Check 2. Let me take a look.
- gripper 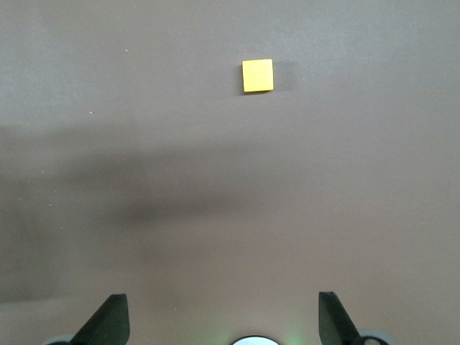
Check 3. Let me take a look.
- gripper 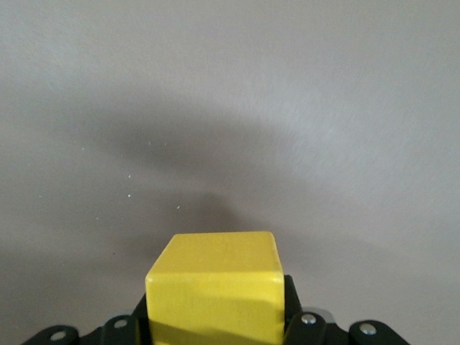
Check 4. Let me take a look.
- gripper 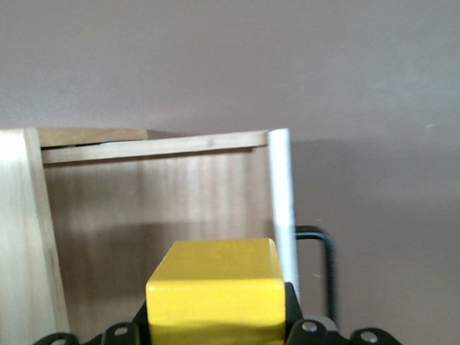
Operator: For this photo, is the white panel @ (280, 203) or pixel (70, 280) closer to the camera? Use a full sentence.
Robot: The nearer to the camera, of the white panel @ (280, 203) and pixel (70, 280), is the white panel @ (280, 203).
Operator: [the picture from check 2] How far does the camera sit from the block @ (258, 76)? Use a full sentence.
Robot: The depth of the block @ (258, 76) is 55.3 centimetres.
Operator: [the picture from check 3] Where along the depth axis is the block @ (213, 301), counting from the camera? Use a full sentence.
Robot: From where the picture was taken, the block @ (213, 301) is about 11.3 centimetres away.
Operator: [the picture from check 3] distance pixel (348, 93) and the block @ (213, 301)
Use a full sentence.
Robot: The estimated distance from the block @ (213, 301) to pixel (348, 93) is 17.3 centimetres.
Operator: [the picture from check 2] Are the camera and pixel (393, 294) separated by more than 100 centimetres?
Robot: no
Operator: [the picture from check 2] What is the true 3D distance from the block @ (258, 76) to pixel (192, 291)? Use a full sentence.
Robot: The block @ (258, 76) and pixel (192, 291) are 47.0 centimetres apart.
